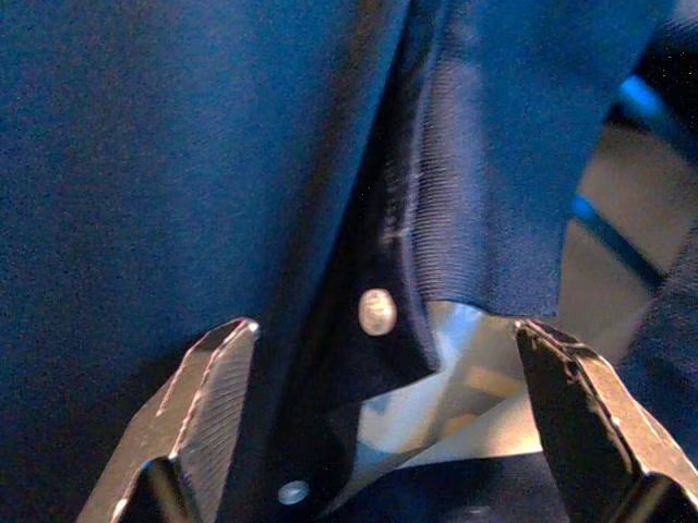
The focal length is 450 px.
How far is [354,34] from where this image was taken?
97 millimetres

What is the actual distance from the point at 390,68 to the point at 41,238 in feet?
0.271

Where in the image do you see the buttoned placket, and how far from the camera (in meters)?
[375, 309], 0.097 meters

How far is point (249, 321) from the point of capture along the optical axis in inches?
4.10

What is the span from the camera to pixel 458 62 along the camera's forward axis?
0.100 meters

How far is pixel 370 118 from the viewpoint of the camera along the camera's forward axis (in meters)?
0.101

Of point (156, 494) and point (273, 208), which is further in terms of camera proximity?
point (273, 208)

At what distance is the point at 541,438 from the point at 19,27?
0.434 feet

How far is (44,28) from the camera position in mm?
81

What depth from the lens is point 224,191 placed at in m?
0.096

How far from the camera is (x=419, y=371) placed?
9.0 centimetres

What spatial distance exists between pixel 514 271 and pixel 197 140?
7.9 cm

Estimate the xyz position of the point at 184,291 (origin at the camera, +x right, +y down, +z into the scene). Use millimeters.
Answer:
(-36, 7, 96)

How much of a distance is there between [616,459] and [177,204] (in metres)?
0.093

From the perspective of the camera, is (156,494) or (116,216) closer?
(156,494)

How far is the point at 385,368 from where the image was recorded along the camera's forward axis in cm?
9.7

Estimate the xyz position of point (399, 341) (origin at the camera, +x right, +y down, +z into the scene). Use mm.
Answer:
(10, 17, 93)
